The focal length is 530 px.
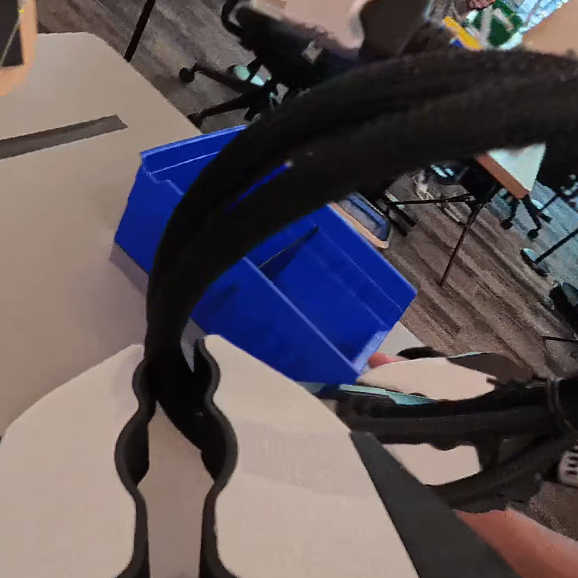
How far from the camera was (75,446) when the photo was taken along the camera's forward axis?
3.24 inches

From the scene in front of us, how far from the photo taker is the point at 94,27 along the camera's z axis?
2.46 meters

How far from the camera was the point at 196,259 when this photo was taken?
9.3 centimetres

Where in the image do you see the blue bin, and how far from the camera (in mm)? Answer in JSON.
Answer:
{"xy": [268, 295], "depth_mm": 485}

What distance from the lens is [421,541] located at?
7.4 cm

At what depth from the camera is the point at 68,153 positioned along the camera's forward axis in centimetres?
59.9

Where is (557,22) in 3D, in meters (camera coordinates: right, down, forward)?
(0.975, -0.976, 2.566)

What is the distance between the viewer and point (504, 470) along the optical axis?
28.9cm

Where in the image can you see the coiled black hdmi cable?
[440,109]

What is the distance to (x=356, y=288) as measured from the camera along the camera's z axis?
26.66 inches

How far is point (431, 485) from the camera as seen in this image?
0.28 m
